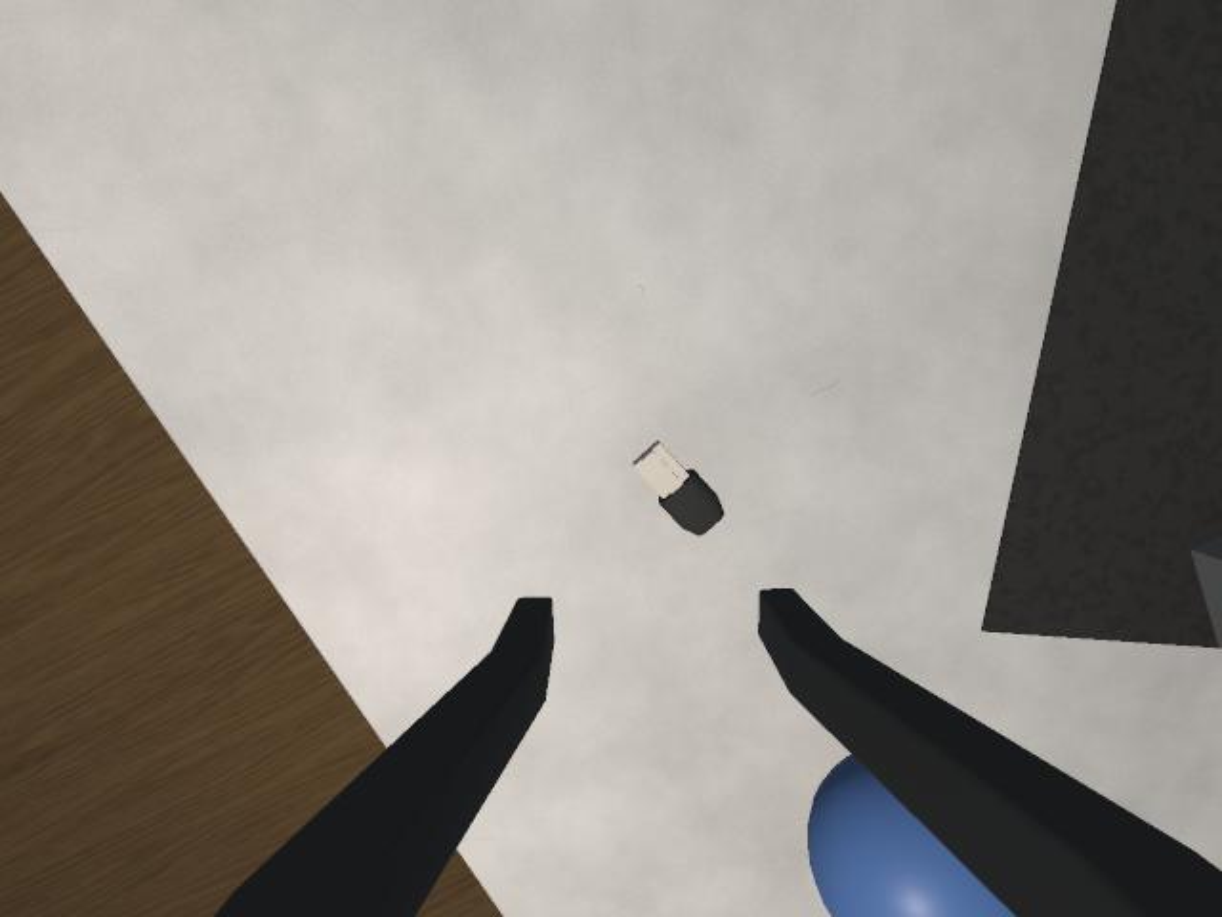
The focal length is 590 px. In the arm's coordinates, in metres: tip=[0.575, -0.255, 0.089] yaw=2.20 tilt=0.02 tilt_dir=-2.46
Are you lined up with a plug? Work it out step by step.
Plug: at (680, 490)
Spot straight below the gripper: (633, 506)
Gap right in the picture: about 0.015 m
Gap up in the picture: about 0.009 m
Picture right, in the arm's axes = (cos(yaw), sin(yaw)) = (cos(2.20), sin(2.20)) = (-0.589, 0.808)
Picture up, in the arm's axes = (-sin(yaw), cos(yaw)) = (-0.808, -0.589)
Move = gap right * picture right + gap up * picture up = 0.015 * (-0.589, 0.808) + 0.009 * (-0.808, -0.589) = (-0.016, 0.007) m
New position = tip + move = (0.575, -0.255) + (-0.016, 0.007) = (0.559, -0.248) m
Length of the move = sqrt((-0.016)^2 + 0.007^2) = 0.017 m
Lined up (within 0.02 m)? 0.017 < 0.02, so yes
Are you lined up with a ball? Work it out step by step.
Ball: at (884, 856)
Spot straight below the gripper: (633, 506)
Gap right in the picture: about 0.068 m
Gap up in the picture: about -0.093 m
Picture right, in the arm's axes = (cos(yaw), sin(yaw)) = (cos(2.20), sin(2.20)) = (-0.589, 0.808)
Picture up, in the arm's axes = (-sin(yaw), cos(yaw)) = (-0.808, -0.589)
Move = gap right * picture right + gap up * picture up = 0.068 * (-0.589, 0.808) + (-0.093) * (-0.808, -0.589) = (0.035, 0.110) m
New position = tip + move = (0.575, -0.255) + (0.035, 0.110) = (0.610, -0.145) m
Length of the move = sqrt(0.035^2 + 0.110^2) = 0.115 m
Lined up (within 0.02 m)? 0.115 >= 0.02, so no
